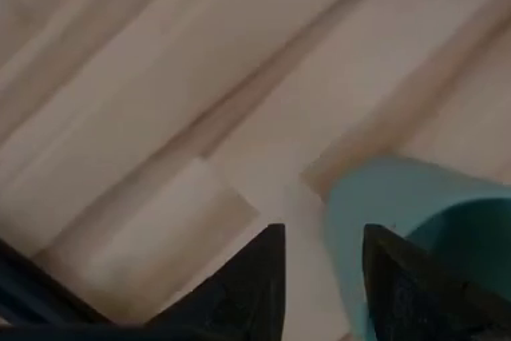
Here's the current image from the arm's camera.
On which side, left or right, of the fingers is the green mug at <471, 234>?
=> I'm going with right.
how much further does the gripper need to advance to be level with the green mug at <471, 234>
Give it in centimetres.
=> 10.0 cm along the approach axis.
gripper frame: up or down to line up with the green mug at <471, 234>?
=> It's down in the gripper's frame.
